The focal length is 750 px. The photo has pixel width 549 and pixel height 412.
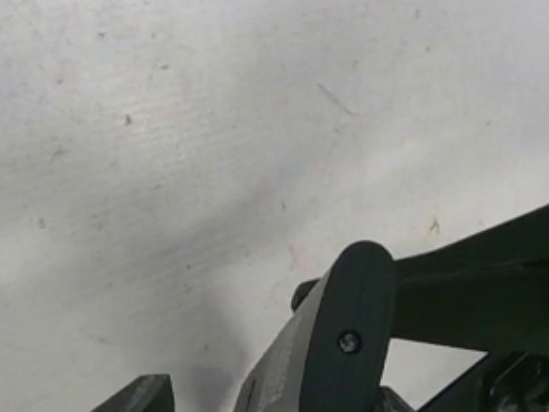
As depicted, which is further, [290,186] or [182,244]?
[290,186]

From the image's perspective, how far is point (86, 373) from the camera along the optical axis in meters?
0.23

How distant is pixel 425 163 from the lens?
345mm

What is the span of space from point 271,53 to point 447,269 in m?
0.12

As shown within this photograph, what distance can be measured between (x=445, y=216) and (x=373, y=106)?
8.8 centimetres

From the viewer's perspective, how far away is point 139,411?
0.393 feet

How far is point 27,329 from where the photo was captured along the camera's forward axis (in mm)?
211

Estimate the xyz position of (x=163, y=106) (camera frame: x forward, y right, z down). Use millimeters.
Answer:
(232, -33, -29)

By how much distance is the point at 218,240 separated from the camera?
0.26 metres

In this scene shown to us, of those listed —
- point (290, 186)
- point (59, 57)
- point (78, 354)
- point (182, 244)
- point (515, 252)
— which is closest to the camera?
point (515, 252)

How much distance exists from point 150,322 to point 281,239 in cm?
6.4

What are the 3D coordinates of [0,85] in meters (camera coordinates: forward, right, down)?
(0.194, -0.069, -0.030)

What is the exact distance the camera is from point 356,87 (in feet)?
0.97

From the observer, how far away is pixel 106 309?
0.756ft

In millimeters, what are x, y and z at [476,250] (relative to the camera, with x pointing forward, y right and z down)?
(168, 46, 10)

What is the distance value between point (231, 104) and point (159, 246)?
0.172 ft

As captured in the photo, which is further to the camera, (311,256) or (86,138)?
(311,256)

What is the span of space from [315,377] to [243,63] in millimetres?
145

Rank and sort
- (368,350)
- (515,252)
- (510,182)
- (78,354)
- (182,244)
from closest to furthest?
(368,350) → (515,252) → (78,354) → (182,244) → (510,182)

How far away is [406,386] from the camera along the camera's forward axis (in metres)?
0.38

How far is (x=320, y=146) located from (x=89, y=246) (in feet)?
0.34

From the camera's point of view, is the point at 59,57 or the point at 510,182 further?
the point at 510,182

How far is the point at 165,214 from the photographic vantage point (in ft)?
0.79
